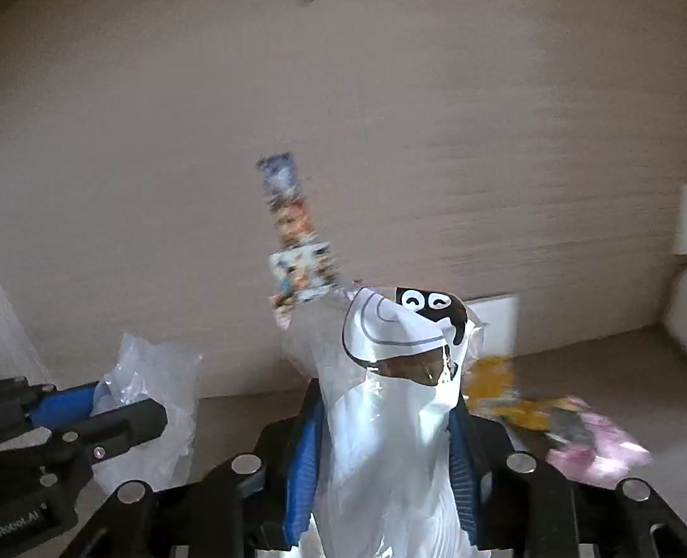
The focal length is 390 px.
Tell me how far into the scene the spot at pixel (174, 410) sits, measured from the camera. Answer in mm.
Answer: 172 mm.
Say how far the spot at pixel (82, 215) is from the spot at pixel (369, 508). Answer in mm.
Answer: 375 mm.
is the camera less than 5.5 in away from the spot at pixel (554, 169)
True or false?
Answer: False.
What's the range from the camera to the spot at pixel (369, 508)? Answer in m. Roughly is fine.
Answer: 0.10 m.
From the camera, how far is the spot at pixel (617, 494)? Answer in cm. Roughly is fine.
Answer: 5 cm.
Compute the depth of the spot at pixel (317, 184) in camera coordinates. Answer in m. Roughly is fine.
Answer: 0.31 m.
